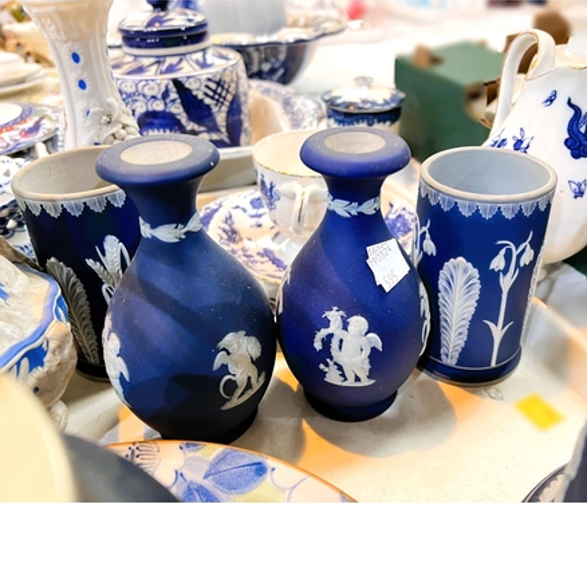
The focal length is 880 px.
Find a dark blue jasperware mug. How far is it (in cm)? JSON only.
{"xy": [479, 257], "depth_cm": 44.6}
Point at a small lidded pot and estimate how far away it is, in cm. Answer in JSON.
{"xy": [181, 78], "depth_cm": 60.1}
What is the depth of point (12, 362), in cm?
38.6
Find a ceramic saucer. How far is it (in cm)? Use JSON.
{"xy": [225, 475], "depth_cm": 39.8}
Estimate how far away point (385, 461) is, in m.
0.449
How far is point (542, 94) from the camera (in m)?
0.481
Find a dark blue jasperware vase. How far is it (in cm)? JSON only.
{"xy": [182, 303], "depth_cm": 40.1}
